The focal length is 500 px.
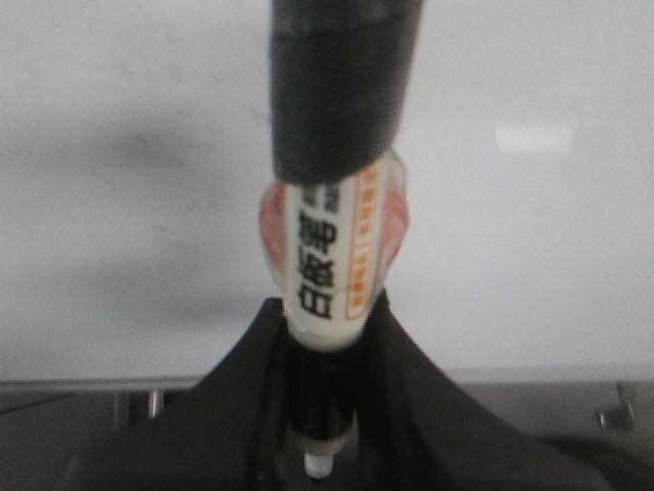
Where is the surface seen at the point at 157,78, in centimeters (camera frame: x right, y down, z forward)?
(-5.7, -4.8, 16.9)

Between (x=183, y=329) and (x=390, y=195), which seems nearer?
(x=390, y=195)

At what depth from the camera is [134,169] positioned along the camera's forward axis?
19.4 centimetres

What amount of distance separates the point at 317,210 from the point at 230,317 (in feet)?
0.488

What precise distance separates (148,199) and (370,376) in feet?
0.448

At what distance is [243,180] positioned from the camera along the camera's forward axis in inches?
7.64

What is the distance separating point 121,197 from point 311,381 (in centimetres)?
13.1

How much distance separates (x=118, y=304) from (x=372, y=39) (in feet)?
0.593

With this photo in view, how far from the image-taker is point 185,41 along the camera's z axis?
162mm

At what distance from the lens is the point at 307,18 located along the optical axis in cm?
6.4

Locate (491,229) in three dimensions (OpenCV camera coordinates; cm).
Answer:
(6.9, 0.3, 21.4)

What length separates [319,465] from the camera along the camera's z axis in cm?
12.3

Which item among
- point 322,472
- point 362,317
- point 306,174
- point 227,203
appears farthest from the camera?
point 227,203

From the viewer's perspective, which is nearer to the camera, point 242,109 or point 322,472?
point 322,472

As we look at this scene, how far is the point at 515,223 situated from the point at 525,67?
0.226 feet

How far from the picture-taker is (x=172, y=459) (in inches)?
2.37

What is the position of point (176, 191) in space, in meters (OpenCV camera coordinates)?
(-0.060, -0.012, 0.199)

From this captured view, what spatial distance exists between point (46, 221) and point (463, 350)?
19.5 cm

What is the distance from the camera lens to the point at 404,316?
0.761ft

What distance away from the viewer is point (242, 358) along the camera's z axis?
3.60 inches

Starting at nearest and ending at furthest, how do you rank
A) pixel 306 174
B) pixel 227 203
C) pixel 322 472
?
pixel 306 174
pixel 322 472
pixel 227 203

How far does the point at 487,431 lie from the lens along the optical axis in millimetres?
69

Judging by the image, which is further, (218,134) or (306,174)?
(218,134)
